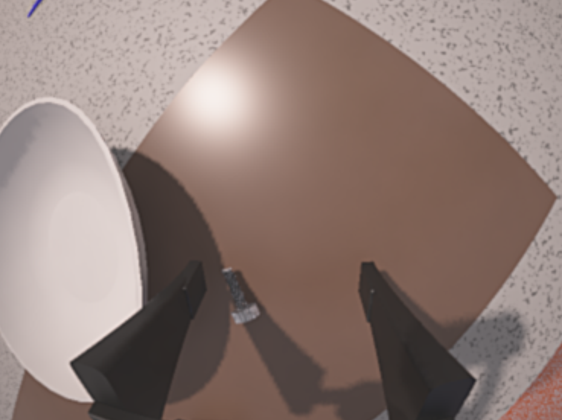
up or down, gripper frame, gripper line to the bolt, how far
[meters] Format: JSON Count up as positive.
Answer:
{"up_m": -0.023}
So is the spot at (287, 260) closer to the fingertips, or the spot at (422, 23)? Format: JSON
Answer:
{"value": "spot at (287, 260)"}
would 0.08 m of forward travel leave the gripper short of the bowl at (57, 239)
Format: JSON
Answer:
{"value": false}
If I wanted my jaws lined up with the bowl, how far would I slide sideways (meters)? Format: JSON Use signs: + is right.
Answer:
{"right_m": -0.172}
side-to-side offset of the bolt from fingertips
[meters] Format: JSON Use signs: + is right.
Answer:
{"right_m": -0.021}
How far away from the fingertips is the spot at (468, 40) (meters)? Format: JSON
Answer:
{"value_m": 0.179}
